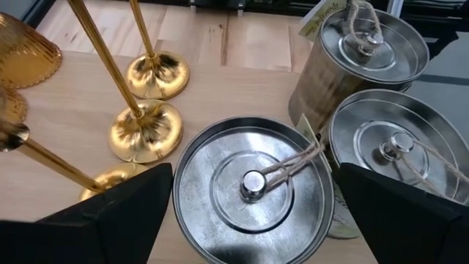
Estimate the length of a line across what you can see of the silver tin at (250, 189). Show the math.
Actual size ≈ 7.3 cm
Endpoints: (174, 189), (332, 191)
Size in pixels = √((332 − 174)² + (191 − 189)²) = 158 px
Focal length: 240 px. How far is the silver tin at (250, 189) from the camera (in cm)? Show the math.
Depth = focal length × actual size ÷ size in pixels = 240 × 7.3 ÷ 158 = 11.1 cm
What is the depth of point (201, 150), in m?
0.117
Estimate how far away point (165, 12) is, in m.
0.533
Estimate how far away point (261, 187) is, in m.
0.105
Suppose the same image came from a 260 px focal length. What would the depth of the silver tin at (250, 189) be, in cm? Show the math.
Depth = focal length × actual size ÷ size in pixels = 260 × 7.3 ÷ 158 = 12.0 cm
